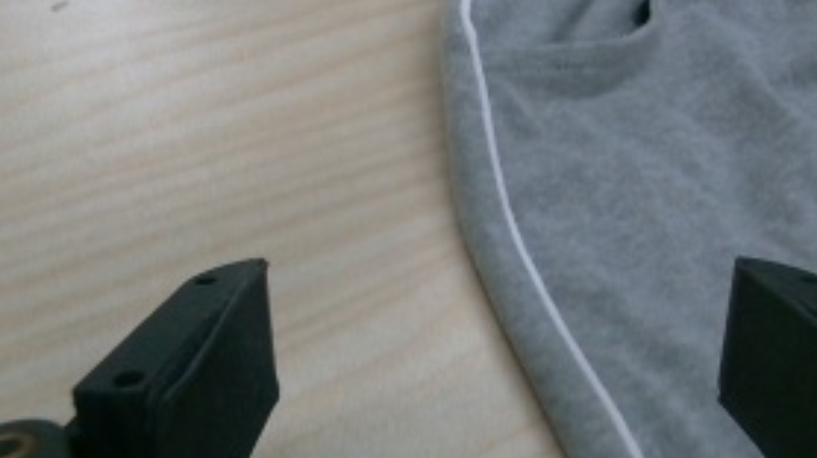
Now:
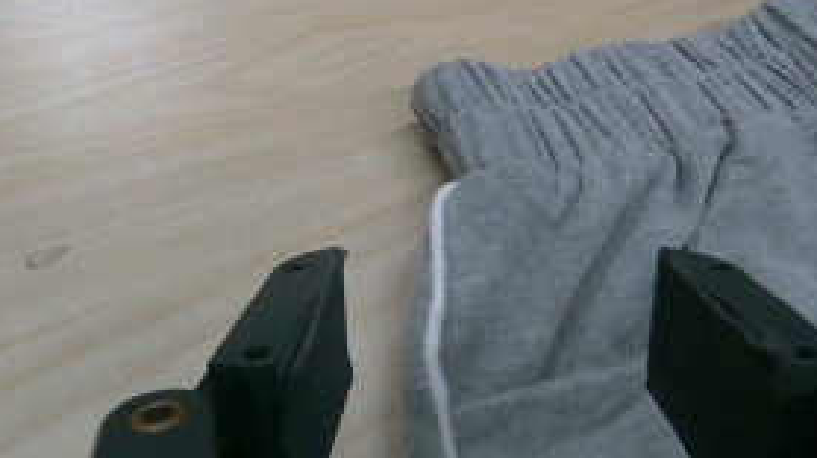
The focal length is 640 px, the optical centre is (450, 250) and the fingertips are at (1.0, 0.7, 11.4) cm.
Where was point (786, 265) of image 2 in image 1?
[733, 28]
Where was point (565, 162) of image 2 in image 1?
out of view
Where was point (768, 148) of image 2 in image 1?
out of view
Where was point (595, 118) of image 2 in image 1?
out of view
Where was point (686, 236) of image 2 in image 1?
out of view
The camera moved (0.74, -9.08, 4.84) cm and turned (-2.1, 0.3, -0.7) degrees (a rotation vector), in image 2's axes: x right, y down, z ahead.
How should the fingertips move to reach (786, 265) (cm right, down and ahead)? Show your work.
Same point in image 1: (733, 28)
Lens distortion: small
With the camera's turn undone = (733, 28) rotated by (2.1, -0.3, 0.7) degrees = (736, 5)
Disparity in y = 5 - 265 = -260 px
Pixels from centre = 5 - 250 = -245 px
Depth = (focal length · move down - pixels from centre · move ahead) / disparity = (640 · (-9.08) - (-245) · 4.84) / (-260) = (-5811.2 - (-1185.8)) / (-260) = -4625.4 / (-260) = 17.8 cm
Right of the camera = (x - centre x) · depth / focal length = (786 - 450) · 17.8 / 640 = 9.3 cm
Down from the camera = (y - centre y) · depth / focal length = (265 - 250) · 17.8 / 640 = 0.4 cm
Offset = (right, down, depth) - fingertips = (9.3, 0.4, 17.8) - (1.0, 0.7, 11.4) = (8.3, -0.3, 6.4) cm
Would closing now pinch that exact spot? no
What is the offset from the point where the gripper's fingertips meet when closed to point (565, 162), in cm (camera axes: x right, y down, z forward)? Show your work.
Same point in image 1: out of view, so can't triangulate
Depth by eye ≈ 17.8 cm
Right of the camera = (x - centre x) · depth / focal length = (565 - 450) · 17.8 / 640 = 3.2 cm
Down from the camera = (y - centre y) · depth / focal length = (162 - 250) · 17.8 / 640 = -2.4 cm
Offset = (right, down, depth) - fingertips = (3.2, -2.4, 17.8) - (1.0, 0.7, 11.4) = (2.2, -3.1, 6.4) cm
Would closing now pinch that exact spot? no
